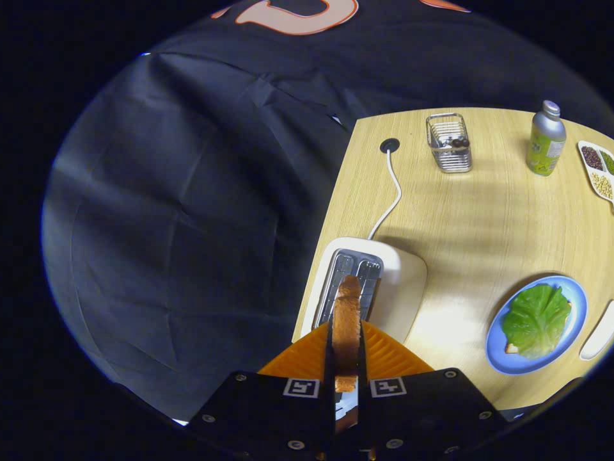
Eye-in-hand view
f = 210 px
Farther one, the point at (x=366, y=122) or the point at (x=269, y=184)?
point at (x=269, y=184)
What is the distance between the camera and the point at (x=341, y=305)? I need it in cm. Just the number.
12.1
I need to know: is the point at (x=387, y=140) over 75 cm from the camera? Return a boolean.
False
What's the depth of the point at (x=293, y=283) in this frame? I need it in cm. Just the number.
85.0
Guess how far the point at (x=206, y=178) is from the lens. I need it in cm. Just the number.
63.7
Let me check the distance from the point at (x=269, y=184) to the point at (x=238, y=103). I need it in cm. Just the number.
41.4
